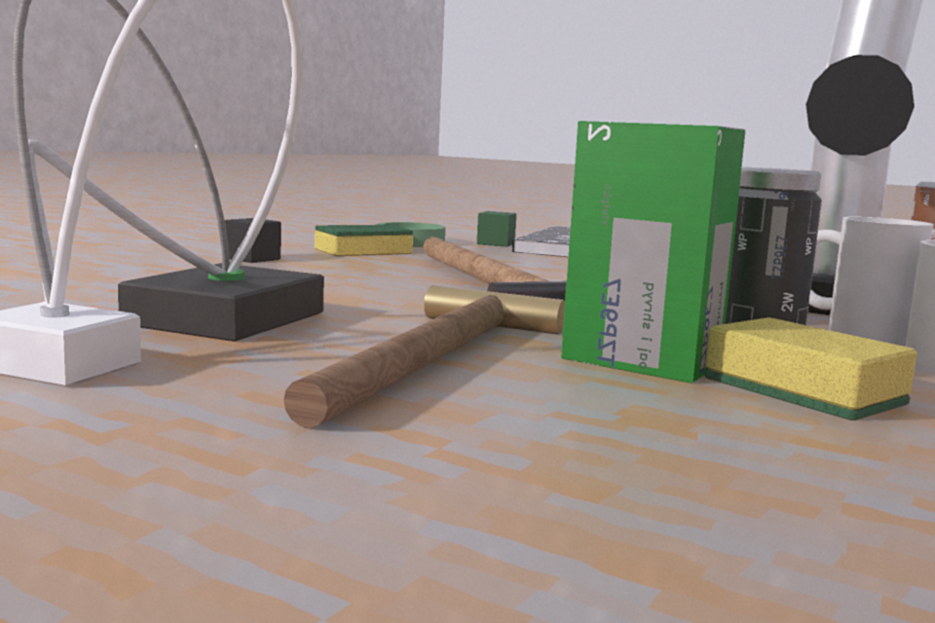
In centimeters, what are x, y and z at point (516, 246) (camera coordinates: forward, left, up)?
(117.1, -6.5, 8.5)

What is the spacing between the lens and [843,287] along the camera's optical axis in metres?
0.718

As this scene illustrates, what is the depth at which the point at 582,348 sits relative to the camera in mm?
602

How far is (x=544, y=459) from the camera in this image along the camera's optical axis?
16.47 inches

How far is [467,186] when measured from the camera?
2.641 metres

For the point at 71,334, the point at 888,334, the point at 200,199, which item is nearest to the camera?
the point at 71,334

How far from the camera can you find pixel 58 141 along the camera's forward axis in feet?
12.308

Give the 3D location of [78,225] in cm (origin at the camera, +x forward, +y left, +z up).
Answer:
(123.1, 53.8, 11.9)

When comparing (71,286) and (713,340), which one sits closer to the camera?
(713,340)

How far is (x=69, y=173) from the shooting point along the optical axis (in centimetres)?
56.6

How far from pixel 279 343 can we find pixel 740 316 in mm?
332

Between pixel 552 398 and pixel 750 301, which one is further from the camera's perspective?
pixel 750 301

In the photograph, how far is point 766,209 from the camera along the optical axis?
2.055 feet

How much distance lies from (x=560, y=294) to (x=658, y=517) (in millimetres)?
418

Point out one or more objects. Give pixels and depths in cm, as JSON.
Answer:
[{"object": "sponge", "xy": [363, 239], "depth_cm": 106.5}, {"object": "jar", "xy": [774, 245], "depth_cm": 62.9}]

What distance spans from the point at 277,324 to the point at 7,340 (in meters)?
0.199

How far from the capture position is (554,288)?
2.516ft

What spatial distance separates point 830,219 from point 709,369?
33.8 cm
